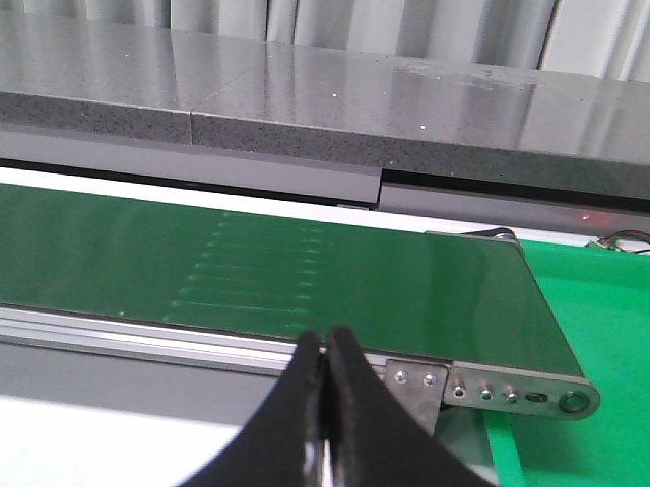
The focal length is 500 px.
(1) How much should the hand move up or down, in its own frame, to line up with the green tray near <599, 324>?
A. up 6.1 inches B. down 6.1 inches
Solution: B
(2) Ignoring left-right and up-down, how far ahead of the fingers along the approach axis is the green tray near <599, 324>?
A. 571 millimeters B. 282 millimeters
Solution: B
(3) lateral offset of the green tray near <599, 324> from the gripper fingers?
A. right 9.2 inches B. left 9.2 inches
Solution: A
